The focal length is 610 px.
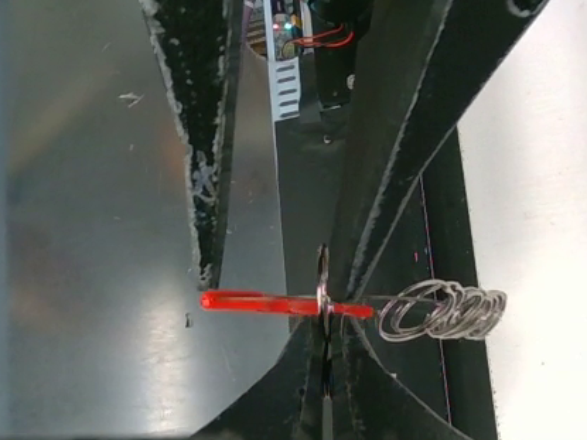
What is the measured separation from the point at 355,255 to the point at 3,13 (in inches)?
27.66

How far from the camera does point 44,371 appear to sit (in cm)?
61.4

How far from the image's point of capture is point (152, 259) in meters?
0.592

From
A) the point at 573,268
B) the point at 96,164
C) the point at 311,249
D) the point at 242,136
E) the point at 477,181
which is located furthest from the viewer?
the point at 96,164

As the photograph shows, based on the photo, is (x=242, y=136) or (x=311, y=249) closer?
(x=311, y=249)

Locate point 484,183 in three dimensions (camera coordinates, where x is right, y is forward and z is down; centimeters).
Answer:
(15.8, 49.6, -3.0)

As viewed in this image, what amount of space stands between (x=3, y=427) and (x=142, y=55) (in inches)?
15.76

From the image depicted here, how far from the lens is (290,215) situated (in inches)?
21.52

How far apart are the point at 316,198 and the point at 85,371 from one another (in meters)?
0.282

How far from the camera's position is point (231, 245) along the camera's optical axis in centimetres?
56.2

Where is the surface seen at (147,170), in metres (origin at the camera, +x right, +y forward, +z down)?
(-0.141, 0.610, -0.048)

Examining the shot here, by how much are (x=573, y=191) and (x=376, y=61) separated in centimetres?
38.5

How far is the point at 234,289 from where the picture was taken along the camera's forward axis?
0.554m

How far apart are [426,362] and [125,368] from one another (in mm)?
285

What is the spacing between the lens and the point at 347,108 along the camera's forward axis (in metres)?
0.547

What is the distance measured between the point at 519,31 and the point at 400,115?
26mm

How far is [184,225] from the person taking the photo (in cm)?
58.5

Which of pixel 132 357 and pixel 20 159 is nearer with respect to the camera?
pixel 132 357

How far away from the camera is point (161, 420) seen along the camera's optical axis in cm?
56.1

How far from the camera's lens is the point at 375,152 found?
0.441 ft

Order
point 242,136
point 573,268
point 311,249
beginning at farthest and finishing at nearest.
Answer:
point 242,136
point 311,249
point 573,268

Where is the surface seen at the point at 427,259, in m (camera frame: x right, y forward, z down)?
(0.112, 0.502, 0.033)
